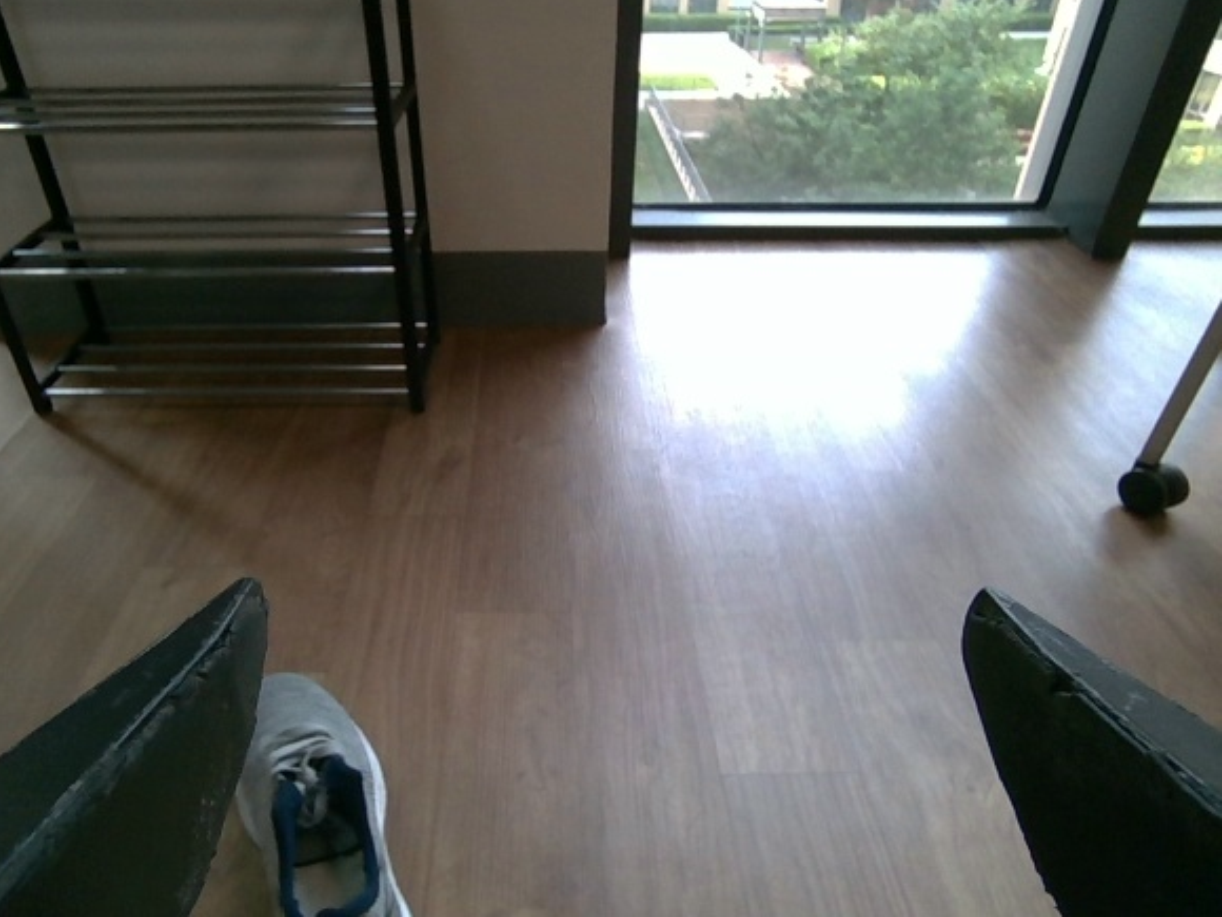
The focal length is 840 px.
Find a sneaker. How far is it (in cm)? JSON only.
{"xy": [310, 795], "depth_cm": 56.3}
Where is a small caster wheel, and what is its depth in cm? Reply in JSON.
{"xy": [1149, 490], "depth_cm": 89.4}
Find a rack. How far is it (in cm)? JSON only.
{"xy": [76, 251], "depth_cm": 116.7}
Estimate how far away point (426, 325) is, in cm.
119.9
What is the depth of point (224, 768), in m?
0.087
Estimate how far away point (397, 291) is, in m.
1.020
